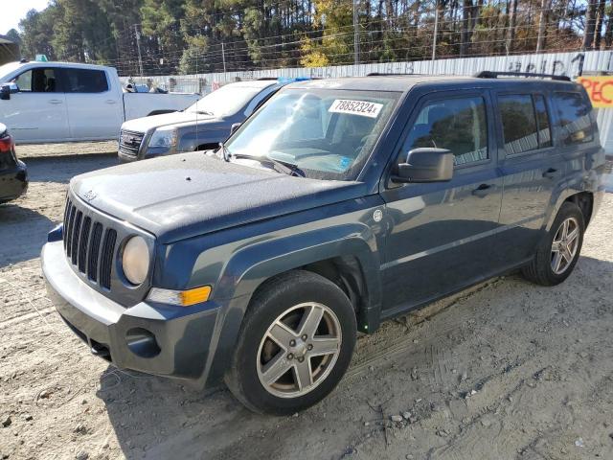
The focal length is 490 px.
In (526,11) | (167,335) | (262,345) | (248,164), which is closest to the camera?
(167,335)

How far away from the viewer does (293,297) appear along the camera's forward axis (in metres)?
2.65

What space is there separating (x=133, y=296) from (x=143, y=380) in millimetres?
1068

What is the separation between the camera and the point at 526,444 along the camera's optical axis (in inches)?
106

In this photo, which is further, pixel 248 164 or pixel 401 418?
pixel 248 164

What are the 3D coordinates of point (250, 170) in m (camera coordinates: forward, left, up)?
(3.28, 0.37, 0.40)

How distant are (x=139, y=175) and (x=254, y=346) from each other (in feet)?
4.61

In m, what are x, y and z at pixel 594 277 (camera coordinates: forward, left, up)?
(5.00, -2.92, -0.48)

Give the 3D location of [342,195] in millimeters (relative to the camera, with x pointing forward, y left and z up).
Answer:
(2848, -207, 202)

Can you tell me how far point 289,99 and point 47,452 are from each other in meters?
2.87

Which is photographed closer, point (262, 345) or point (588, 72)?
point (262, 345)

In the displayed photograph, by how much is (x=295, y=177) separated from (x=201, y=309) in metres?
1.09

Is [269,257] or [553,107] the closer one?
[269,257]

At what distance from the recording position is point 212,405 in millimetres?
2982

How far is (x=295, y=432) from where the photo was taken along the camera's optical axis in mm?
2766

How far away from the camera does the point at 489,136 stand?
3.70 m

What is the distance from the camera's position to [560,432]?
9.16ft

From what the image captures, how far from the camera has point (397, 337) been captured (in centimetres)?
379

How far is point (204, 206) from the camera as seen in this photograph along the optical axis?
2549 mm

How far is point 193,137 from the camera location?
7500 millimetres

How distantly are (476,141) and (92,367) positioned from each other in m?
3.13

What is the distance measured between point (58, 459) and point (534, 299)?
3.94 meters

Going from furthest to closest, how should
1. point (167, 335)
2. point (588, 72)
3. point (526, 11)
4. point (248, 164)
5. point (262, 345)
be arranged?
1. point (526, 11)
2. point (588, 72)
3. point (248, 164)
4. point (262, 345)
5. point (167, 335)
